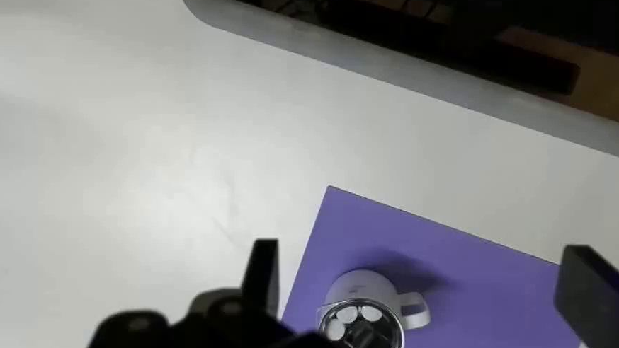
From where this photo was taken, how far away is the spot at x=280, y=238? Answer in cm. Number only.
59.7

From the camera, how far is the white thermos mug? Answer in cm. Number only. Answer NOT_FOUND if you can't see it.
52.6

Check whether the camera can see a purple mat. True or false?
true

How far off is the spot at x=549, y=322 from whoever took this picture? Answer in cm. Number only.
56.9

